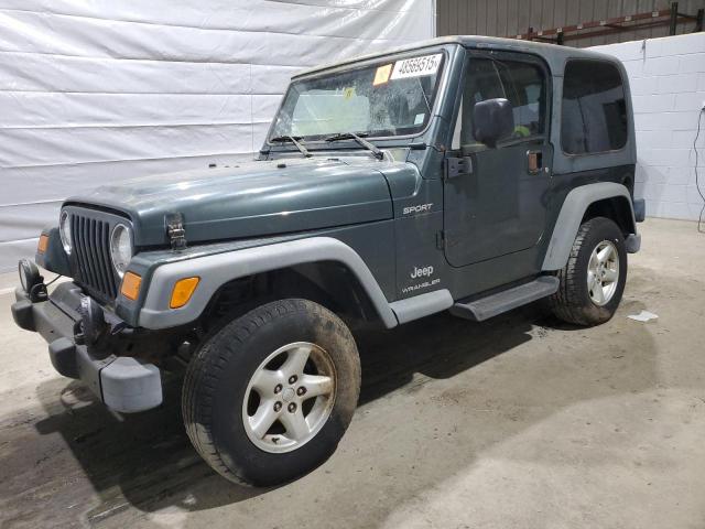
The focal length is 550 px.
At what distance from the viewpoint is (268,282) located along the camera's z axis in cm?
244

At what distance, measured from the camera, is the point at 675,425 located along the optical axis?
8.77 feet

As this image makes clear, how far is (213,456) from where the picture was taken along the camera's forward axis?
6.91 feet

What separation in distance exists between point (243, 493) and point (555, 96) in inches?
112

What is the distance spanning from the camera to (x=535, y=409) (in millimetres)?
2875

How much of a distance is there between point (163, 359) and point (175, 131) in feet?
16.4

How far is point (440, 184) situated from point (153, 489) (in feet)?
6.34

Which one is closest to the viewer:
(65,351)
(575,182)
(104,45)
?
(65,351)

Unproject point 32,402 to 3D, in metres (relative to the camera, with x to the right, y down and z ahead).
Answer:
(-1.85, 0.80, 3.18)

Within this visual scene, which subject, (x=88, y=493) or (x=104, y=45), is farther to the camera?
(x=104, y=45)

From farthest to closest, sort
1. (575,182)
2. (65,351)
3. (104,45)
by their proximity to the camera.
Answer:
1. (104,45)
2. (575,182)
3. (65,351)

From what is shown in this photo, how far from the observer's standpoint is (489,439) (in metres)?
2.62

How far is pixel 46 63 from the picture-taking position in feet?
19.6

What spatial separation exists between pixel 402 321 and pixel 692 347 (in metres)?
2.20

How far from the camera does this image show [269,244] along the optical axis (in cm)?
223

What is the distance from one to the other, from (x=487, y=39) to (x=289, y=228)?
5.43 feet

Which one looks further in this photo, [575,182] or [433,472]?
[575,182]

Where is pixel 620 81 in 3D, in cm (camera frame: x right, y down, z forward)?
(199, -136, 407)

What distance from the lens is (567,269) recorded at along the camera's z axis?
12.1 feet

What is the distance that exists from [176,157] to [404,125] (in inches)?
186

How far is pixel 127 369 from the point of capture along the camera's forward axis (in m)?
1.98

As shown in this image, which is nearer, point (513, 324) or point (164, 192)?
point (164, 192)

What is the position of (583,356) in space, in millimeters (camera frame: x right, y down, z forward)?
(1472, 587, 3508)
